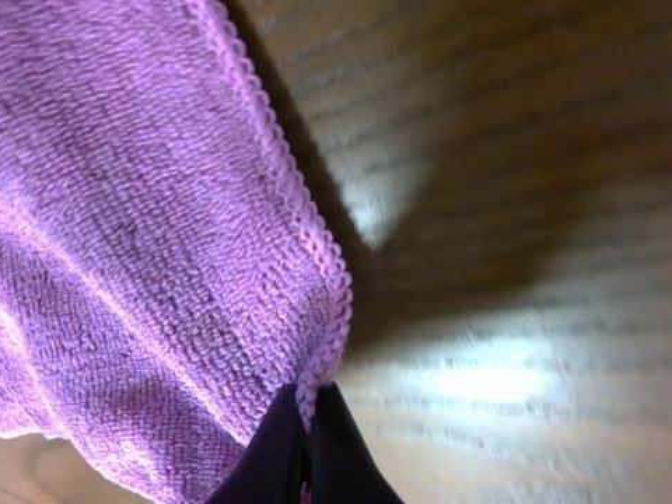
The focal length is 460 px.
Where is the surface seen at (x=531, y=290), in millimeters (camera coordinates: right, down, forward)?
(33, 6, 79)

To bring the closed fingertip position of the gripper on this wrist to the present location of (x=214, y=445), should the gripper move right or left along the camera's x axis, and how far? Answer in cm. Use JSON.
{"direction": "left", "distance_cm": 2.7}

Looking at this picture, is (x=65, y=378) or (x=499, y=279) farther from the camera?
(x=65, y=378)

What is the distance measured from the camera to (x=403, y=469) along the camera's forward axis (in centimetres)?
11.6

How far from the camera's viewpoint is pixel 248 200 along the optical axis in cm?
9.1

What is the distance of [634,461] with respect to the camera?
0.089m

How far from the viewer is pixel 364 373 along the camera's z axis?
0.338 feet

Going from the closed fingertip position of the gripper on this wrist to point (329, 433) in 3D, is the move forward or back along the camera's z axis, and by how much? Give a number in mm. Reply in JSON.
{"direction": "back", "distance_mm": 25}

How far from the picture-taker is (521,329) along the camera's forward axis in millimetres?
83

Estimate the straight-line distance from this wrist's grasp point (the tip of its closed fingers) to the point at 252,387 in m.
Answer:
0.020

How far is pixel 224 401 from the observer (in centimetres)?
11.2

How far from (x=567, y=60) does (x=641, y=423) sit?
0.065 metres

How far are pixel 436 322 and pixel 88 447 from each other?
0.371 ft

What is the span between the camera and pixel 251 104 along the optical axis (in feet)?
0.265

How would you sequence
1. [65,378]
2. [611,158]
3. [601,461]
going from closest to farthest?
[611,158] < [601,461] < [65,378]

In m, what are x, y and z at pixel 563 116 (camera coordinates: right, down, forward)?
(0.031, -0.019, 0.064)

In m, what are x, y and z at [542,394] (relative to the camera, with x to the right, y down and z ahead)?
(0.039, 0.027, 0.089)

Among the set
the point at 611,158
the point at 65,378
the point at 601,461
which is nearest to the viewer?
the point at 611,158

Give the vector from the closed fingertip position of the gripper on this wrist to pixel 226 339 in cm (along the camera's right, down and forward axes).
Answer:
(-1.9, -1.4, 1.2)

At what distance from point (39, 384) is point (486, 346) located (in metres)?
0.131

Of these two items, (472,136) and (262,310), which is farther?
(262,310)

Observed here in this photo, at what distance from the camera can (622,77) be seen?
0.195 feet

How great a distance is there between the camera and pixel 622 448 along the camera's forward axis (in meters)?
0.089

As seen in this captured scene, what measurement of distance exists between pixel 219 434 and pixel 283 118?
8.9 centimetres

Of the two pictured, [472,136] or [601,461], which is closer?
[472,136]

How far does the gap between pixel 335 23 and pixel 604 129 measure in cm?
4.0

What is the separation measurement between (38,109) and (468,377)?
0.110 metres
